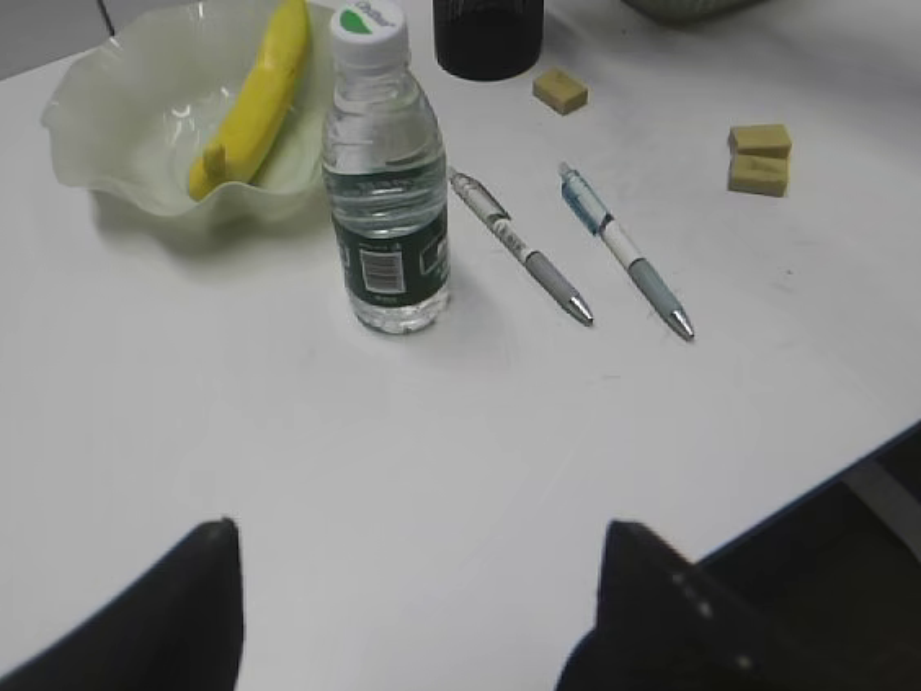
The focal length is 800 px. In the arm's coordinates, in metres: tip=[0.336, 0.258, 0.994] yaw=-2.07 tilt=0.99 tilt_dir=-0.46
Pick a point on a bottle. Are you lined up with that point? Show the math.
Bottle: pixel (382, 139)
Where the gripper would land if it went straight down: below the picture
Offset right in the picture ~ -0.018 m
Offset up in the picture ~ 0.236 m
Picture right, in the arm's axes = (cos(yaw), sin(yaw)) = (cos(-2.07), sin(-2.07)) = (-0.479, -0.878)
Picture up, in the arm's axes = (-sin(yaw), cos(yaw)) = (0.878, -0.479)
Move = offset right * picture right + offset up * picture up = -0.018 * (-0.479, -0.878) + 0.236 * (0.878, -0.479) = (0.216, -0.097) m
New position = tip + move = (0.336, 0.258) + (0.216, -0.097) = (0.552, 0.161) m
Distance to move = sqrt(0.216**2 + (-0.097)**2) = 0.237 m
Lined up (within 0.02 m)? 0.237 >= 0.02, so no
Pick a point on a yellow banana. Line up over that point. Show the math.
Yellow banana: pixel (232, 156)
Where the gripper would land if it went straight down: below the picture
Offset right in the picture ~ -0.119 m
Offset up in the picture ~ 0.339 m
Picture right, in the arm's axes = (cos(yaw), sin(yaw)) = (cos(-2.07), sin(-2.07)) = (-0.479, -0.878)
Picture up, in the arm's axes = (-sin(yaw), cos(yaw)) = (0.878, -0.479)
Move = offset right * picture right + offset up * picture up = -0.119 * (-0.479, -0.878) + 0.339 * (0.878, -0.479) = (0.355, -0.058) m
New position = tip + move = (0.336, 0.258) + (0.355, -0.058) = (0.691, 0.200) m
Distance to move = sqrt(0.355**2 + (-0.058)**2) = 0.360 m
Lined up before moving (within 0.02 m)? 0.360 >= 0.02, so no
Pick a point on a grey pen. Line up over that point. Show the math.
Grey pen: pixel (578, 195)
Where the gripper would land if it went straight down: below the picture
Offset right in the picture ~ 0.089 m
Offset up in the picture ~ 0.320 m
Picture right, in the arm's axes = (cos(yaw), sin(yaw)) = (cos(-2.07), sin(-2.07)) = (-0.479, -0.878)
Picture up, in the arm's axes = (-sin(yaw), cos(yaw)) = (0.878, -0.479)
Move = offset right * picture right + offset up * picture up = 0.089 * (-0.479, -0.878) + 0.320 * (0.878, -0.479) = (0.238, -0.231) m
New position = tip + move = (0.336, 0.258) + (0.238, -0.231) = (0.574, 0.027) m
Distance to move = sqrt(0.238**2 + (-0.231)**2) = 0.332 m
Lined up before moving (within 0.02 m)? 0.332 >= 0.02, so no
